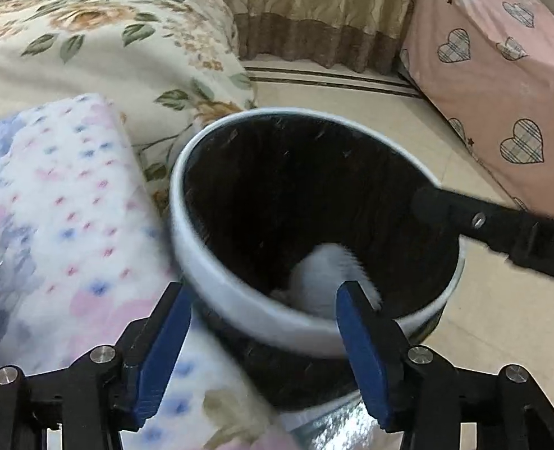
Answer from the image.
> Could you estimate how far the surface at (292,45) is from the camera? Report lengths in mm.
1669 mm from the camera.
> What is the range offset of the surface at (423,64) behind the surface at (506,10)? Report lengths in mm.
The gap is 448 mm.
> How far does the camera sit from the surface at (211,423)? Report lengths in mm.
I'd estimate 143 mm.
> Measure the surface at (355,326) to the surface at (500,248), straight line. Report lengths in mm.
Around 72 mm.
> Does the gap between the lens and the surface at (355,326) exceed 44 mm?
yes
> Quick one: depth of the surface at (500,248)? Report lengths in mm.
I'd estimate 119 mm.
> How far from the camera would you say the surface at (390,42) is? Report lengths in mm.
Depth: 1691 mm.
